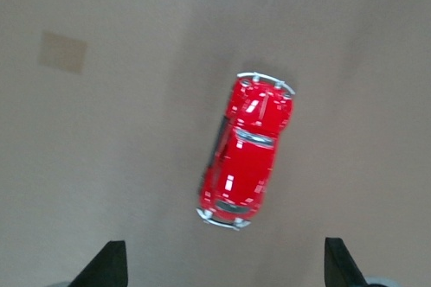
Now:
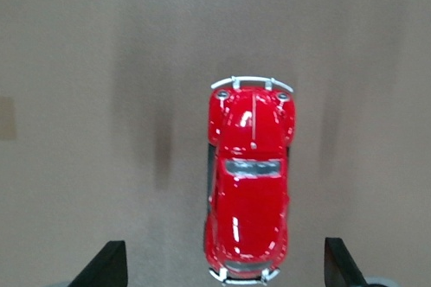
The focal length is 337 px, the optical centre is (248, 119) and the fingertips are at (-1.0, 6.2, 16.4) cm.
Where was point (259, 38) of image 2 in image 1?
[280, 50]
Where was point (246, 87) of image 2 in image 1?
[262, 82]
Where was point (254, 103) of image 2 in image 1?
[266, 94]
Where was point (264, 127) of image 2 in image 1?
[269, 113]
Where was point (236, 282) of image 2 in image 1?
[215, 223]
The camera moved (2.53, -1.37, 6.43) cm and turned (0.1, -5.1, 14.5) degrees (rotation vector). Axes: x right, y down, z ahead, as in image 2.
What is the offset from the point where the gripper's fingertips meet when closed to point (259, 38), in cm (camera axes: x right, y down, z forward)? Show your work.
In image 1: (280, 50)
Lens distortion: small
Without the rotation = (280, 50) rotated by (-0.1, 5.1, -14.5) degrees = (292, 40)
Shift in x = 292 - 259 = 33 px
Pixels from centre = 292 - 248 = 44 px
Depth = (focal length * move right - pixels from centre * move ahead) / shift = (337 * 2.53 - 44 * 6.43) / 33 = (852.61 - 282.92) / 33 = 569.69 / 33 = 17.3 cm
Right of the camera = (x - centre x) * depth / focal length = (259 - 248) * 17.3 / 337 = 0.6 cm
Down from the camera = (y - centre y) * depth / focal length = (38 - 119) * 17.3 / 337 = -4.2 cm
From the fingertips = (right, down, depth) - fingertips = (0.6, -4.2, 17.3) - (-1.0, 6.2, 16.4) = (1.6, -10.4, 0.9) cm
Is that point where the fingertips would close? no
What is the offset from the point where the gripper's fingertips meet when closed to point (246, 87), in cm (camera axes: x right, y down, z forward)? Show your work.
In image 1: (262, 82)
Lens distortion: small
Without the rotation = (262, 82) rotated by (-0.1, 5.1, -14.5) degrees = (282, 76)
Shift in x = 282 - 246 = 36 px
Pixels from centre = 282 - 248 = 34 px
Depth = (focal length * move right - pixels from centre * move ahead) / shift = (337 * 2.53 - 34 * 6.43) / 36 = (852.61 - 218.62) / 36 = 633.99 / 36 = 17.6 cm
Right of the camera = (x - centre x) * depth / focal length = (246 - 248) * 17.6 / 337 = -0.1 cm
Down from the camera = (y - centre y) * depth / focal length = (87 - 119) * 17.6 / 337 = -1.7 cm
From the fingertips = (right, down, depth) - fingertips = (-0.1, -1.7, 17.6) - (-1.0, 6.2, 16.4) = (0.9, -7.9, 1.2) cm
Is that point where the fingertips would close? no
